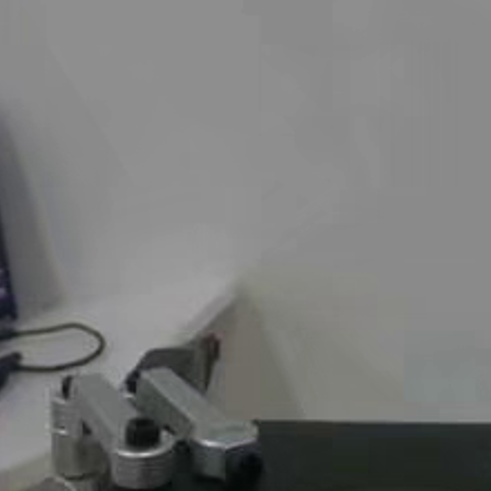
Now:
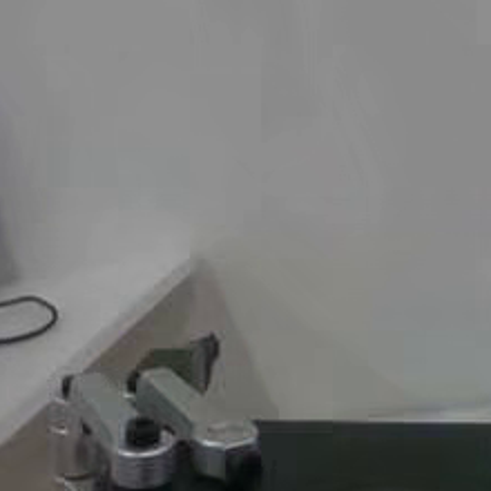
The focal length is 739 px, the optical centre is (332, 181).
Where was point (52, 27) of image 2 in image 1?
[98, 58]
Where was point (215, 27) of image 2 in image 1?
[258, 59]
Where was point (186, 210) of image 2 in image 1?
[227, 239]
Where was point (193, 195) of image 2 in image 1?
[233, 224]
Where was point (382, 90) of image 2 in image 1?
[423, 121]
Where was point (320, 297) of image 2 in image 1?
[359, 328]
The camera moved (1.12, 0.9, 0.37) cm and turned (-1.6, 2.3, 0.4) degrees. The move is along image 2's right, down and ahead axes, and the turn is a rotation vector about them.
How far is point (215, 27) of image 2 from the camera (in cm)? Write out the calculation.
Same point in image 1: (258, 59)
Lens distortion: small
Without the rotation = (258, 59) rotated by (1.6, -2.3, -0.4) degrees = (227, 38)
Shift in x = 227 - 215 = 12 px
Pixels from centre = 227 - 332 = -105 px
Depth = (focal length * move right - pixels from centre * move ahead) / shift = (739 * 1.12 - (-105) * 0.37) / 12 = (827.68 - (-38.85)) / 12 = 866.53 / 12 = 72.2 cm
